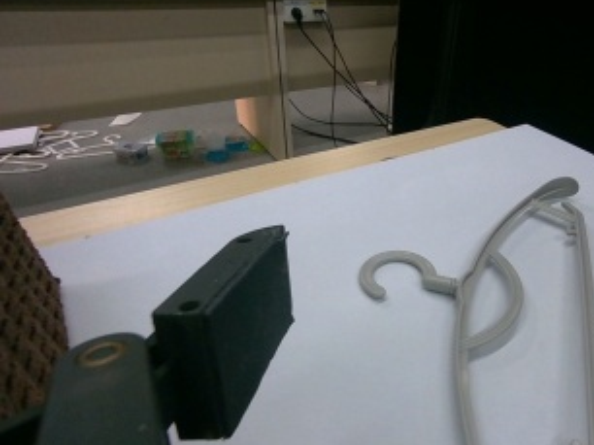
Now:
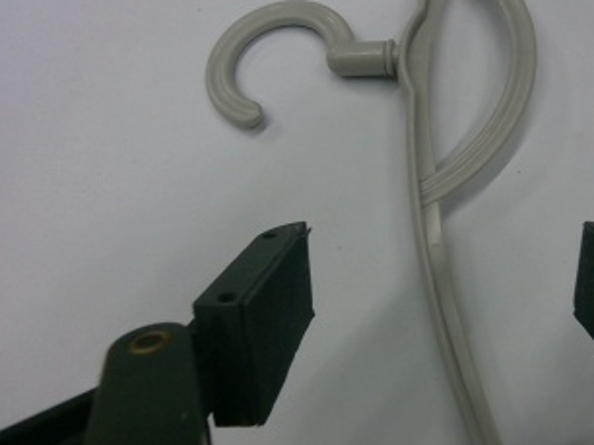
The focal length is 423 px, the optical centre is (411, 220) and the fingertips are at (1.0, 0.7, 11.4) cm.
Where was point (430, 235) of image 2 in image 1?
[463, 366]
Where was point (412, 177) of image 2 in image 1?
[456, 337]
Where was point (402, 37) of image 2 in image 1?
[460, 279]
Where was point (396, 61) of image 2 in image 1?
[456, 288]
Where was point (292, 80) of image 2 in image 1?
[401, 285]
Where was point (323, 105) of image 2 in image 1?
[414, 300]
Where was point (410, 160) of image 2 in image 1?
[456, 329]
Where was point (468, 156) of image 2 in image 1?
[485, 336]
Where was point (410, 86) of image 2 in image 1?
[462, 299]
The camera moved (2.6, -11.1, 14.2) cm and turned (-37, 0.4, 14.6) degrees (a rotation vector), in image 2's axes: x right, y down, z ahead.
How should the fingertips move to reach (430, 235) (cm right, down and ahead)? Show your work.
Match in image 1: (463, 366)
Lens distortion: small
With the camera's turn undone = (463, 366) rotated by (37, -0.4, -14.6) degrees = (459, 68)
Disparity in y = 68 - 235 = -167 px
Pixels from centre = 68 - 220 = -152 px
Depth = (focal length · move down - pixels from centre · move ahead) / disparity = (423 · (-11.1) - (-152) · 14.2) / (-167) = (-4695.3 - (-2158.4)) / (-167) = -2536.9 / (-167) = 15.2 cm
Right of the camera = (x - centre x) · depth / focal length = (430 - 411) · 15.2 / 423 = 0.7 cm
Down from the camera = (y - centre y) · depth / focal length = (235 - 220) · 15.2 / 423 = 0.5 cm
Offset = (right, down, depth) - fingertips = (0.7, 0.5, 15.2) - (1.0, 0.7, 11.4) = (-0.3, -0.2, 3.8) cm
Would closing now pinch that exact spot? no
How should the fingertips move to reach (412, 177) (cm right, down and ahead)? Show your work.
Match in image 1: (456, 337)
Lens distortion: small
With the camera's turn undone = (456, 337) rotated by (37, -0.4, -14.6) degrees = (447, 40)
Disparity in y = 40 - 177 = -137 px
Pixels from centre = 40 - 220 = -180 px
Depth = (focal length · move down - pixels from centre · move ahead) / disparity = (423 · (-11.1) - (-180) · 14.2) / (-137) = (-4695.3 - (-2556)) / (-137) = -2139.3 / (-137) = 15.6 cm
Right of the camera = (x - centre x) · depth / focal length = (412 - 411) · 15.6 / 423 = 0.0 cm
Down from the camera = (y - centre y) · depth / focal length = (177 - 220) · 15.6 / 423 = -1.6 cm
Offset = (right, down, depth) - fingertips = (0.0, -1.6, 15.6) - (1.0, 0.7, 11.4) = (-1.0, -2.3, 4.2) cm
Would closing now pinch that exact spot? no
